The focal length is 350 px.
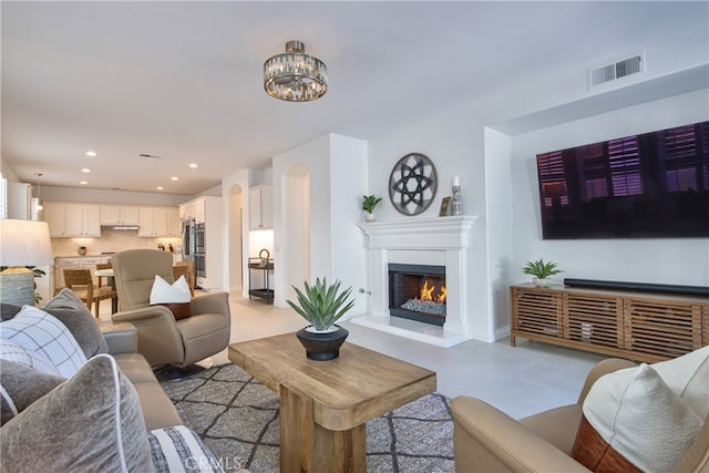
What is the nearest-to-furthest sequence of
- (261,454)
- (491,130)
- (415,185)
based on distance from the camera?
(261,454)
(491,130)
(415,185)

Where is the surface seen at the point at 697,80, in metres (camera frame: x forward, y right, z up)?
(2.65, 2.58, 1.17)

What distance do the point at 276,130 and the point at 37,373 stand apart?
4113 mm

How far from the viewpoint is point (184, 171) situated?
272 inches

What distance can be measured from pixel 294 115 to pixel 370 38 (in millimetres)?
1731

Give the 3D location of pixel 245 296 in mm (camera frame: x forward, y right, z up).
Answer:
(6836, -2119, -1162)

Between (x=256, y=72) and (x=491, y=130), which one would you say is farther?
(x=491, y=130)

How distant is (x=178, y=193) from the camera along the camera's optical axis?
9930 millimetres

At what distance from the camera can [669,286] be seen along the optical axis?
2.87 m

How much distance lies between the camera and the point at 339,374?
1.65 metres

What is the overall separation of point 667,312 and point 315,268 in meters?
3.80

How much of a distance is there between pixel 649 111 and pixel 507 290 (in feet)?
6.90

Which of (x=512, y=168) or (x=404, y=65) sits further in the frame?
(x=512, y=168)

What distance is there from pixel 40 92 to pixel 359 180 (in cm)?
355

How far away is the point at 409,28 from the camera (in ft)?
7.99

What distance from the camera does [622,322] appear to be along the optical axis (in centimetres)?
282

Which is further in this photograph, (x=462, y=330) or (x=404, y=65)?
(x=462, y=330)

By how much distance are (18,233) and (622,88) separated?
4569 millimetres

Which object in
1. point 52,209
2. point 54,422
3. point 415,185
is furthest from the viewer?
point 52,209

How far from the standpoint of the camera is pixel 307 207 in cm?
612

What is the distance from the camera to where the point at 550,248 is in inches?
146

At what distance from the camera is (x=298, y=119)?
13.7 feet

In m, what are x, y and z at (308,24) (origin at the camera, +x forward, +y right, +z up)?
(2.37, -0.31, 1.43)
